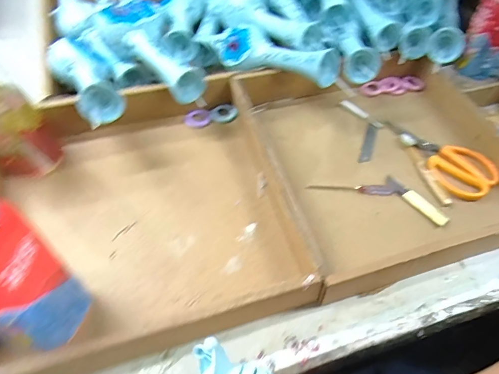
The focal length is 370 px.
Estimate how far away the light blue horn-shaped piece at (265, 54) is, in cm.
58.0
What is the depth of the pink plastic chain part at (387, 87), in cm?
66.1
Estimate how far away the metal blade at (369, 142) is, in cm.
58.1
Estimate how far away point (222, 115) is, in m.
0.591
